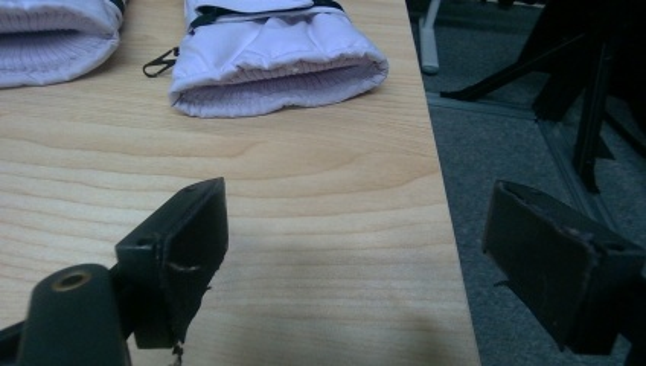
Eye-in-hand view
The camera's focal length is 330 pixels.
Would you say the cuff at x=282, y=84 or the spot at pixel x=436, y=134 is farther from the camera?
spot at pixel x=436, y=134
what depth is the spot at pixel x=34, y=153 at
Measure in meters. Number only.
0.155
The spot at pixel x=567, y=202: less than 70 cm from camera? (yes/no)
no
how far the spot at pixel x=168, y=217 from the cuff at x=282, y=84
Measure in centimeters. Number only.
12.3
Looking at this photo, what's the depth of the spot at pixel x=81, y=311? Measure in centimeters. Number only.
5.2
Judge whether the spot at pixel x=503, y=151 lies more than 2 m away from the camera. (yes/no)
no
